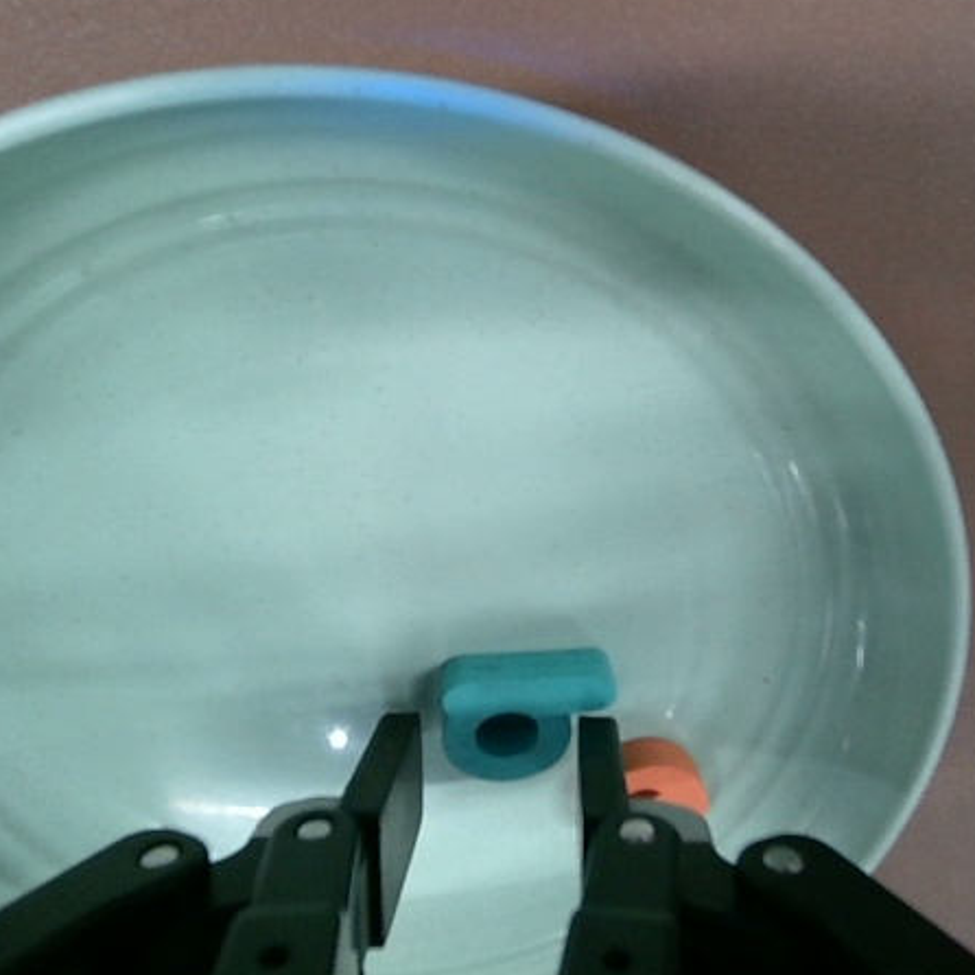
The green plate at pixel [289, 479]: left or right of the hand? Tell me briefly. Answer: Left.
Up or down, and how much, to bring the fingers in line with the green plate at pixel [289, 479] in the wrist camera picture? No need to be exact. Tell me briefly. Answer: Just 6 cm up.
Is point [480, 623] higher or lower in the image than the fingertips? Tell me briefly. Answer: In the image, point [480, 623] appears higher than the fingertips.
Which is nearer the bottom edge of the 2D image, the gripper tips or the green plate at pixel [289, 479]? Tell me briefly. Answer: The gripper tips are nearer the bottom of the 2D image than the green plate at pixel [289, 479].
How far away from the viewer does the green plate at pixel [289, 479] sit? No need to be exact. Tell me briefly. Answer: Approximately 14 cm.
